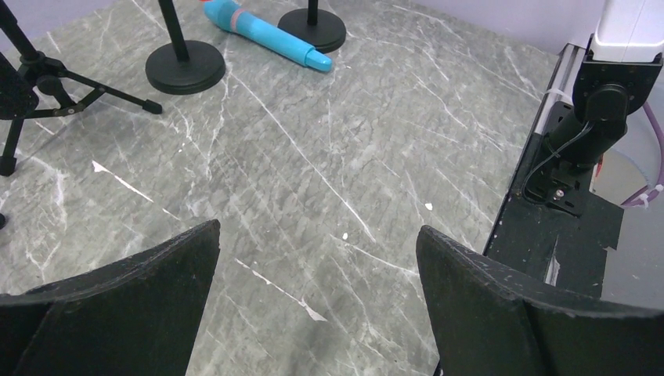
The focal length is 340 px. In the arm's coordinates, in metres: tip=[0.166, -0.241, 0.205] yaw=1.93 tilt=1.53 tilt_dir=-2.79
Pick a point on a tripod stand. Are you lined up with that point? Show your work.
Tripod stand: pixel (42, 70)
Where the gripper would land, going straight down: (308, 337)
Offset right in the image ~ -0.300 m
Offset up in the image ~ 0.241 m
Image right, in the arm's axes = (cos(yaw), sin(yaw)) = (cos(1.93), sin(1.93)) = (-0.352, 0.936)
Image up, in the arm's axes = (-sin(yaw), cos(yaw)) = (-0.936, -0.352)
Move = offset right * image right + offset up * image up = -0.300 * (-0.352, 0.936) + 0.241 * (-0.936, -0.352) = (-0.120, -0.366) m
New position = tip + move = (0.166, -0.241) + (-0.120, -0.366) = (0.046, -0.607) m
Length of the move = sqrt((-0.120)**2 + (-0.366)**2) = 0.385 m
Lined up (within 0.02 m)? 0.385 >= 0.02, so no
